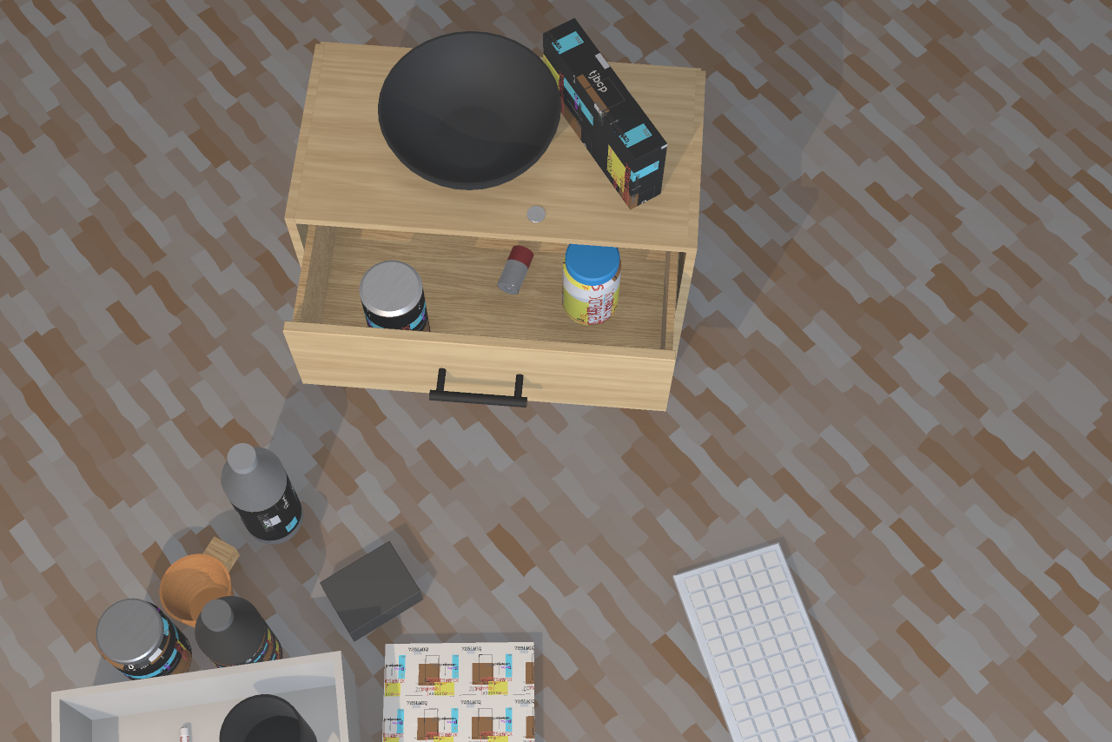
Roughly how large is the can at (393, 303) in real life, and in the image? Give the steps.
Actual size ≈ 7.2 cm
Edge pixels: (386, 260), (397, 328)
Size in pixels = √((397 - 386)² + (328 - 260)²) = 69 px
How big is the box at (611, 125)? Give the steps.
Actual size ≈ 20.2 cm
Edge pixels: (546, 32), (660, 193)
Size in pixels = √((660 - 546)² + (193 - 32)²) = 197 px
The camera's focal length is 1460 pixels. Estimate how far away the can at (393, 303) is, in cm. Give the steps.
Distance = focal length · actual size / size in pixels = 1460 · 7.2 / 69 = 152.3 cm
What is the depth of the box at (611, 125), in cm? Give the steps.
Distance = focal length · actual size / size in pixels = 1460 · 20.2 / 197 = 149.7 cm
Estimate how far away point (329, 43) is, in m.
1.616
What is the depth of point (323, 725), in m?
1.617
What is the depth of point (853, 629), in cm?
166.6
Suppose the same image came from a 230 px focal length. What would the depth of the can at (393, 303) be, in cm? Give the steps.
Distance = focal length · actual size / size in pixels = 230 · 7.2 / 69 = 24.0 cm
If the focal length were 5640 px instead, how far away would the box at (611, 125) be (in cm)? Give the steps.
Distance = focal length · actual size / size in pixels = 5640 · 20.2 / 197 = 578.3 cm
